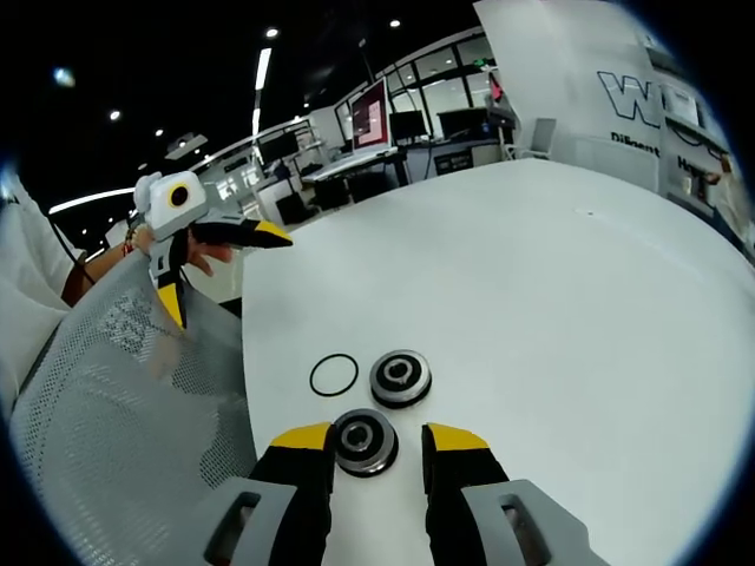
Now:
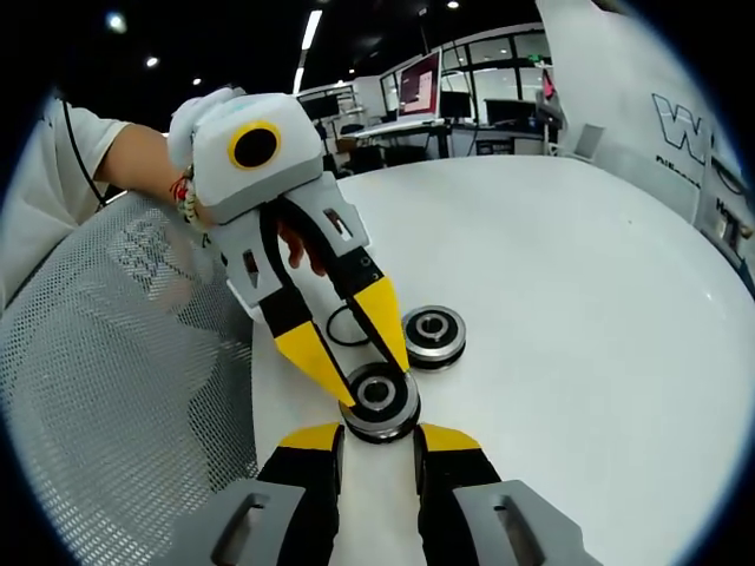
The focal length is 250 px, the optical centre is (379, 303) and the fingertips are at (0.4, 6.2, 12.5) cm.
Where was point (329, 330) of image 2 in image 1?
[312, 383]
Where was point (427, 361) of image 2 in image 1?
[398, 402]
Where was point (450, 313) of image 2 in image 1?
[413, 354]
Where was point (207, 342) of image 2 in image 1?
[206, 407]
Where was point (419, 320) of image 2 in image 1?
[386, 367]
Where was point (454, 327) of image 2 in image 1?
[418, 368]
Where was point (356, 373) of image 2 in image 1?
[339, 421]
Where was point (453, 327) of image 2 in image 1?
[417, 368]
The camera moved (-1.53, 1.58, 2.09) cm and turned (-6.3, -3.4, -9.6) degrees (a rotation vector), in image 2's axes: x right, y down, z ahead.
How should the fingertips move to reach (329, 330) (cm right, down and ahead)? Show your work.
Same point in image 1: (312, 383)
Lens distortion: too large to triangulate
Depth by eye ≈ 18.5 cm
Right of the camera = (x - centre x) * depth / focal length = (329 - 379) * 18.5 / 250 = -3.7 cm
Down from the camera = (y - centre y) * depth / focal length = (330 - 303) * 18.5 / 250 = 2.0 cm
From the fingertips = (right, down, depth) - fingertips = (-3.7, 2.0, 18.5) - (0.4, 6.2, 12.5) = (-4.1, -4.2, 6.0) cm
Is that point where the fingertips would close? no
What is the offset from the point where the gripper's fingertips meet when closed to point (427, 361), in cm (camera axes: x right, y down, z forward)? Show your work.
Same point in image 1: (398, 402)
Lens distortion: small
Without the rotation = (398, 402) rotated by (6.3, 3.4, 9.6) degrees = (398, 375)
Shift in x = 398 - 427 = -29 px
Pixels from centre = 398 - 379 = 19 px
Depth = (focal length * move right - pixels from centre * move ahead) / shift = (250 * (-1.53) - 19 * 2.09) / (-29) = (-382.5 - 39.71) / (-29) = -422.21 / (-29) = 14.6 cm
Right of the camera = (x - centre x) * depth / focal length = (427 - 379) * 14.6 / 250 = 2.8 cm
Down from the camera = (y - centre y) * depth / focal length = (361 - 303) * 14.6 / 250 = 3.4 cm
From the fingertips = (right, down, depth) - fingertips = (2.8, 3.4, 14.6) - (0.4, 6.2, 12.5) = (2.4, -2.8, 2.1) cm
Is that point where the fingertips would close? no
